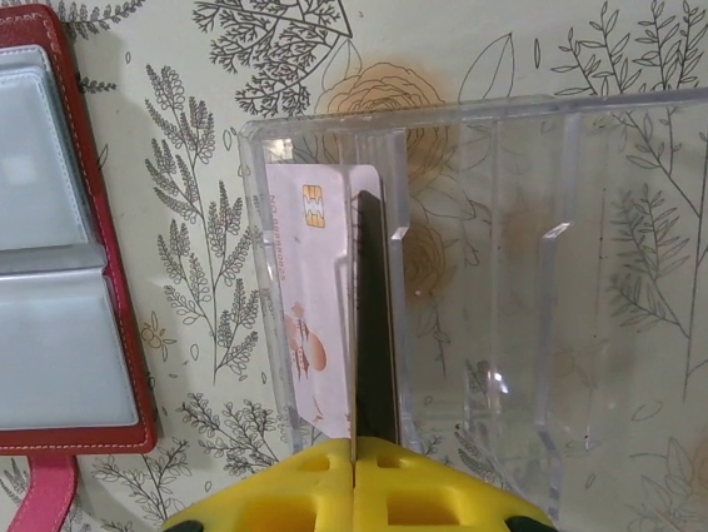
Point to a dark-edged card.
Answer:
(374, 327)

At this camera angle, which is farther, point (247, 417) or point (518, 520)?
point (247, 417)

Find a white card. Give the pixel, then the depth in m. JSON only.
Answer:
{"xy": [312, 314], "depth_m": 0.135}

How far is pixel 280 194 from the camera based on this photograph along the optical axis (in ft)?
0.389

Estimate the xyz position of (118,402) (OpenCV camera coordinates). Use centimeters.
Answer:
(-8.9, 5.1, 18.0)

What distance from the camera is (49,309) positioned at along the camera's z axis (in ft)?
0.559

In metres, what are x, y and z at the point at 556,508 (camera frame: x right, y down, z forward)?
(0.076, 0.091, 0.181)

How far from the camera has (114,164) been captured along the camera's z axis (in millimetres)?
163

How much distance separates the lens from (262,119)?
15.4cm

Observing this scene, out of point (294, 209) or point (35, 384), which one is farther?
point (35, 384)

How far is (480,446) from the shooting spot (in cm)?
17.9

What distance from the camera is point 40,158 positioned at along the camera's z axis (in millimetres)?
154

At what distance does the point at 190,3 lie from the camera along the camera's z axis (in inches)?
5.75

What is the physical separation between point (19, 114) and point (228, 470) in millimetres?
147

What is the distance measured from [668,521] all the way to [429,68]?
0.185 metres

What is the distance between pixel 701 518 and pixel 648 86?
0.513ft

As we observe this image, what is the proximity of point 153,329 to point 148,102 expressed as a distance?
80mm

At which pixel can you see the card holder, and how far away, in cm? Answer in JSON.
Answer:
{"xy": [128, 338], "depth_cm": 17.7}

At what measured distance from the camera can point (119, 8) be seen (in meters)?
0.148

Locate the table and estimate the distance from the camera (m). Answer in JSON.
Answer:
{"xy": [493, 50], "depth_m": 0.142}

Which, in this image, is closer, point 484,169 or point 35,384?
point 484,169

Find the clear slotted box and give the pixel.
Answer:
(593, 327)
